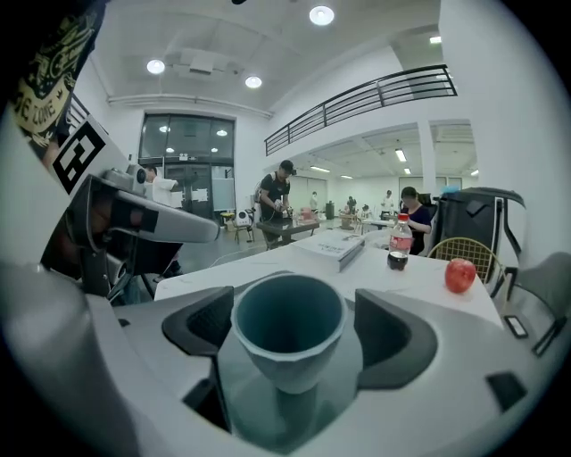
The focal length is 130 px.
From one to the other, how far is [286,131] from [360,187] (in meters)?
3.910

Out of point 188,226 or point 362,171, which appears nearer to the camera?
point 188,226

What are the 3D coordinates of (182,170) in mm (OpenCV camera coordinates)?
(-3788, -1995, 3825)

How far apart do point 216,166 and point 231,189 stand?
1.090 metres

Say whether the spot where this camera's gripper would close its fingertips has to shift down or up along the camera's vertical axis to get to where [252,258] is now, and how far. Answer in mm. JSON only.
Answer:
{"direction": "down", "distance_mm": 62}

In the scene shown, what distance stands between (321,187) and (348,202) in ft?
4.925

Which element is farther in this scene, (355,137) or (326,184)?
(326,184)

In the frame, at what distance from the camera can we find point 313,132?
10.652ft

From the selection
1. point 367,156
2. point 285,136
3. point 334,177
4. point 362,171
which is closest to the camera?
point 367,156

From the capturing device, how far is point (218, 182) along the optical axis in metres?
4.744

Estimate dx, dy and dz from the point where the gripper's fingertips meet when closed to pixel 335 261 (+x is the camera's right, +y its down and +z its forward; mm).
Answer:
(129, 43, 243)

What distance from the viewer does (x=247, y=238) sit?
3.532 meters

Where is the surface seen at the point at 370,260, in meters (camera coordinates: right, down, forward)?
(0.268, 0.112, 0.404)

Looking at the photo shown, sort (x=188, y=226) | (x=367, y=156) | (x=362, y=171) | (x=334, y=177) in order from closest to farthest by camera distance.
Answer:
(x=188, y=226), (x=367, y=156), (x=362, y=171), (x=334, y=177)

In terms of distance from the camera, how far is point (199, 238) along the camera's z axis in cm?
11.7

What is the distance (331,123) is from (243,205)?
4.155 meters

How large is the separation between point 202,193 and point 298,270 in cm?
535.8

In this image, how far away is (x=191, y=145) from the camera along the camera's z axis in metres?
3.856

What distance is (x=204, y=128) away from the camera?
13.199 feet

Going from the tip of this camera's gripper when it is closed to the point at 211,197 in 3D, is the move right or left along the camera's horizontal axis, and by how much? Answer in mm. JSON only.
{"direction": "left", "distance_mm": 2971}

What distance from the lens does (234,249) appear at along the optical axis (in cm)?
269.4

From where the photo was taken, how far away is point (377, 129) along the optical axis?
2.002m

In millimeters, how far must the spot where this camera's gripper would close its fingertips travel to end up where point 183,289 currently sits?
325

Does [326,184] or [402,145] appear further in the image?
[326,184]

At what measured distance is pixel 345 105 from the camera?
7.960 ft

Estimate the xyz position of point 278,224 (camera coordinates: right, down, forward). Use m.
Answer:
(-0.134, -0.025, 1.637)

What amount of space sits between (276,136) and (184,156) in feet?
11.581
